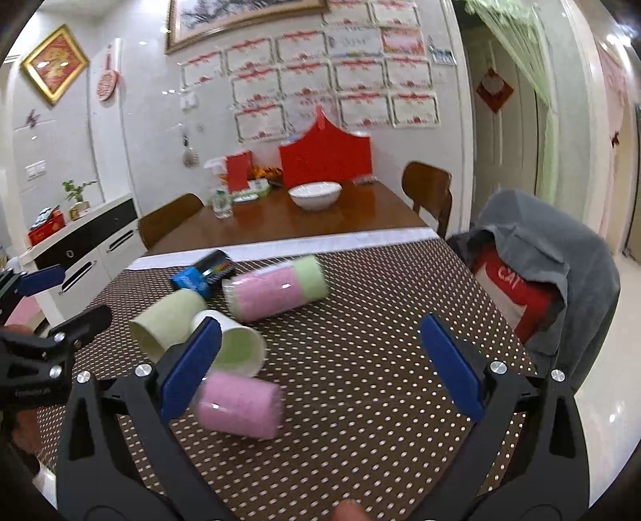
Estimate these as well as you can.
depth to the point at x=462, y=155 - 121cm
range to the pink cup seen at x=240, y=403 - 17cm
distance camera to the point at x=460, y=316 - 29cm
